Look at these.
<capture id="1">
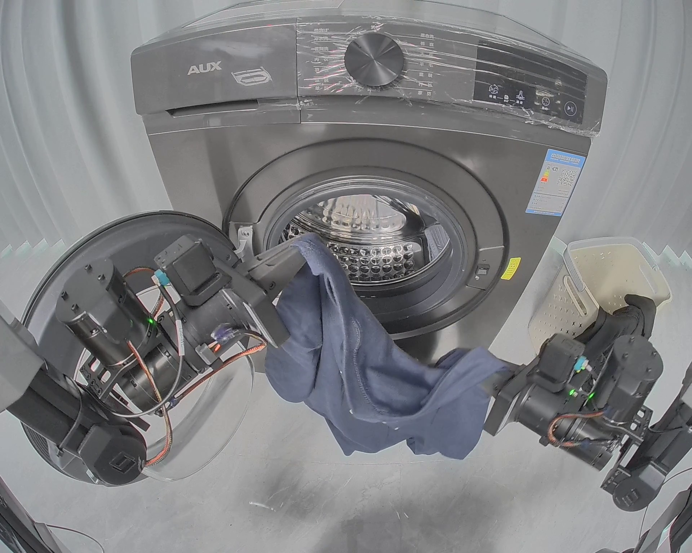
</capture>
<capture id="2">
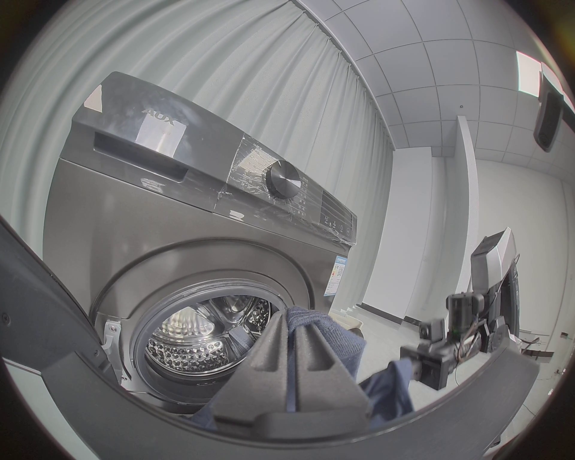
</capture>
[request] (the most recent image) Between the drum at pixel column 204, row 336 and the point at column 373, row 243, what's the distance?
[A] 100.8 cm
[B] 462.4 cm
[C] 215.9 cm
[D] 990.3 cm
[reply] [C] 215.9 cm
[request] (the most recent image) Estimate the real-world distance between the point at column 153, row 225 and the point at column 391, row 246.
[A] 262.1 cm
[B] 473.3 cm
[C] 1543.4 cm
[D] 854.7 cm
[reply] [A] 262.1 cm
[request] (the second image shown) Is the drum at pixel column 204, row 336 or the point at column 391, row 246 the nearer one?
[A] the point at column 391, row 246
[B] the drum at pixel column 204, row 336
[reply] [B] the drum at pixel column 204, row 336
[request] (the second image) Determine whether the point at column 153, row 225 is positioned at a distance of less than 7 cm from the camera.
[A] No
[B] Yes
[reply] [A] No
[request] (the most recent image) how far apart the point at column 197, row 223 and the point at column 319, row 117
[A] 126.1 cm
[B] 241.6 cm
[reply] [A] 126.1 cm
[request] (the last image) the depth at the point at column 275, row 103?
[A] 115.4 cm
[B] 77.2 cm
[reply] [B] 77.2 cm
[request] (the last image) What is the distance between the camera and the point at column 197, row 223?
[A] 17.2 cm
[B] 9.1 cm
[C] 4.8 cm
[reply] [A] 17.2 cm
